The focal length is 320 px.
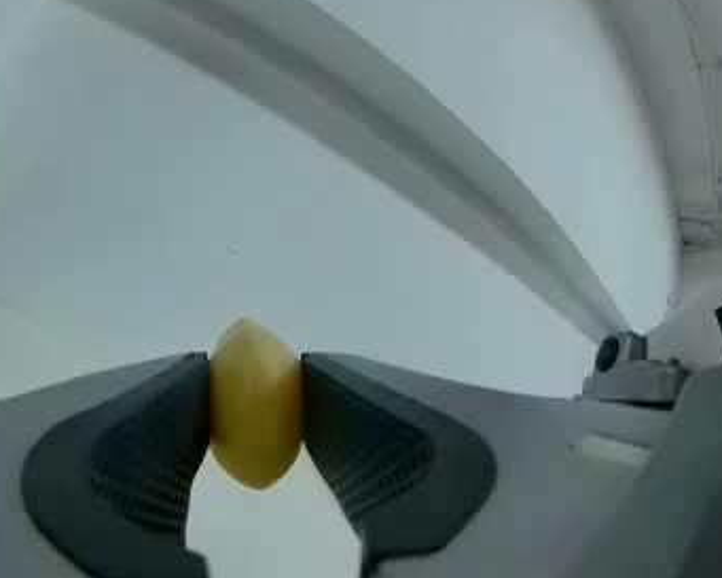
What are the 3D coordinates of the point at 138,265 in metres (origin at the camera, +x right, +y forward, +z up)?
(-0.376, 0.464, 0.024)

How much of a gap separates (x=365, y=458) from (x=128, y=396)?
6.0cm

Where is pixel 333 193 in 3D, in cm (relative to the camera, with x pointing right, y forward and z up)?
(-5.2, 65.7, 19.7)

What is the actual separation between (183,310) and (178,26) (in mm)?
550

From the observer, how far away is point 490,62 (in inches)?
26.47

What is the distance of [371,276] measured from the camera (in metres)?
0.761

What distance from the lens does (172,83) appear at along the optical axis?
41.4 cm

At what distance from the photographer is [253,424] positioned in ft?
0.306

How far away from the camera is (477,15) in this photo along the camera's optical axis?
2.070 ft

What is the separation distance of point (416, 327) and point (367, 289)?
0.663 feet

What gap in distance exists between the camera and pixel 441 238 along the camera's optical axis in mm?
874

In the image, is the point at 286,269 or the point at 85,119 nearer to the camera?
the point at 85,119

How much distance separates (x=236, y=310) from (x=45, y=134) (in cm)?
48.2

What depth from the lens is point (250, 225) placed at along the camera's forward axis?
56.8 cm

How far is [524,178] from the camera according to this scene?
803 mm

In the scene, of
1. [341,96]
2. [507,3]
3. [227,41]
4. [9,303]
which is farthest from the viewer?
[507,3]

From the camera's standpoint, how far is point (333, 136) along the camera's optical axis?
62.8 centimetres

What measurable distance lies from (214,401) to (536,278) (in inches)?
52.87

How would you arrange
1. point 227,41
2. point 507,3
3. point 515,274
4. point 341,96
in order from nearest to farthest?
point 227,41 < point 341,96 < point 507,3 < point 515,274

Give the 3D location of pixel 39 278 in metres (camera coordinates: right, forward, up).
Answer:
(-0.523, 0.364, -0.018)

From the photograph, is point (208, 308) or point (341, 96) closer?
point (208, 308)

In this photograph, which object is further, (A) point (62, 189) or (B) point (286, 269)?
(B) point (286, 269)

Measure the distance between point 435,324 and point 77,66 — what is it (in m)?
1.020
